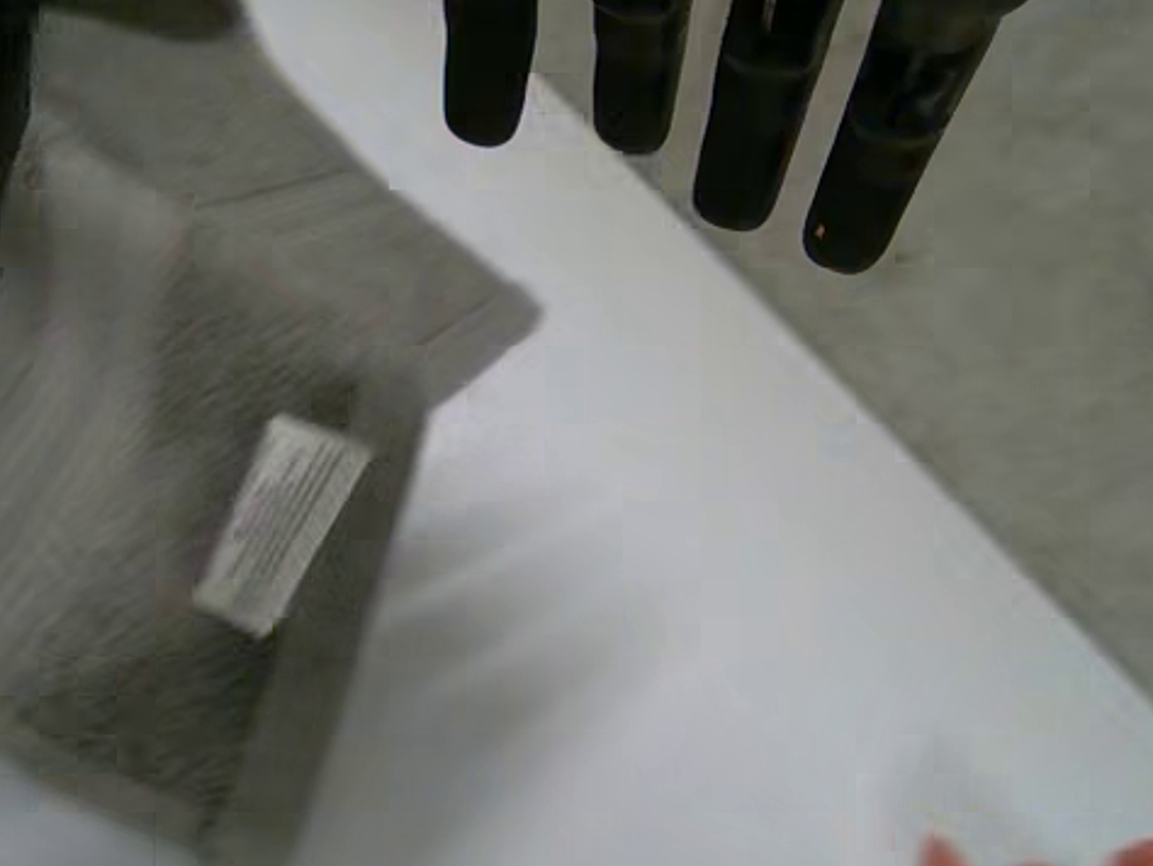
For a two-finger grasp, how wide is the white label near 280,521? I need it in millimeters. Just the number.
26

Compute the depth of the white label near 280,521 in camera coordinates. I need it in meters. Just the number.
0.260

